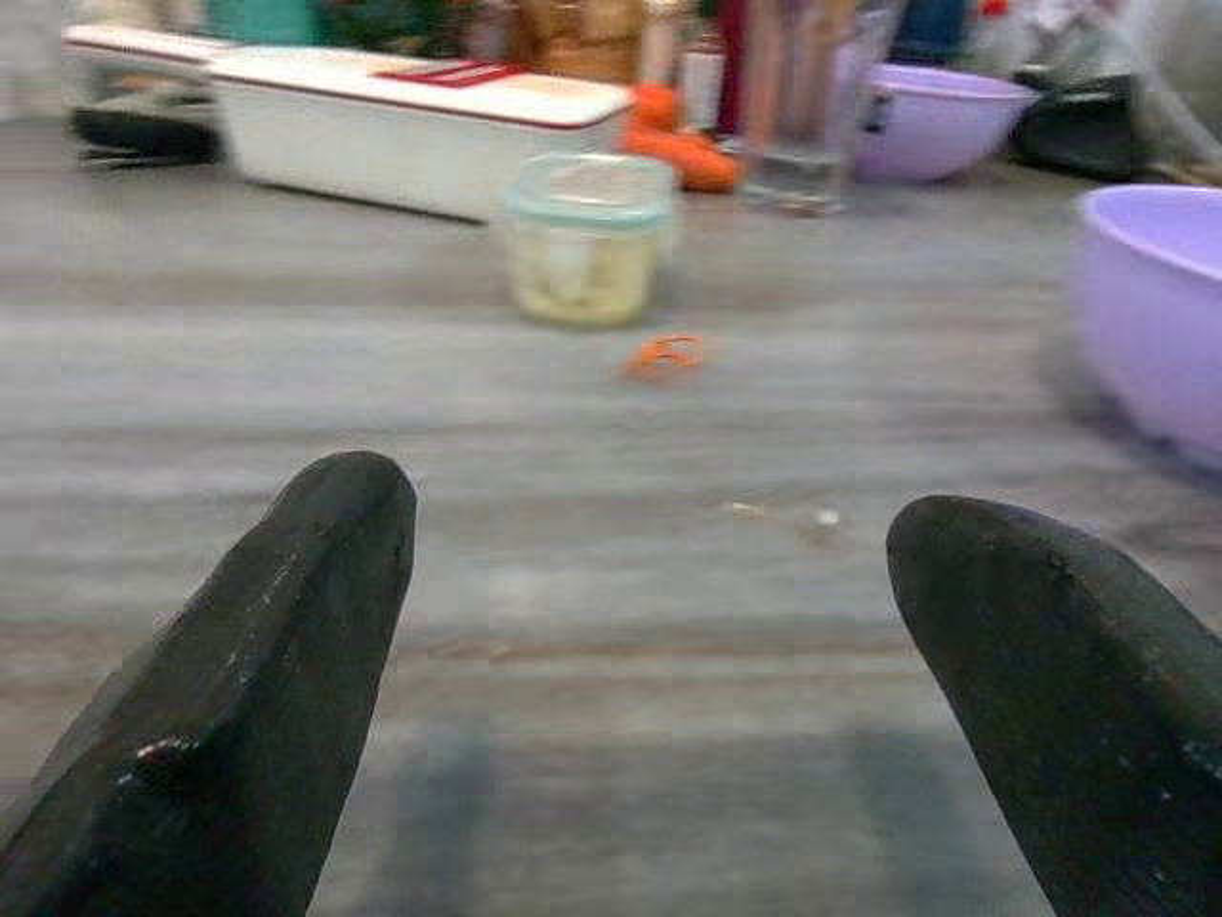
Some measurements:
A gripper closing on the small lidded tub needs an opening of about 6.5 centimeters.
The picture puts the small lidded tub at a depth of 26.9 centimeters.
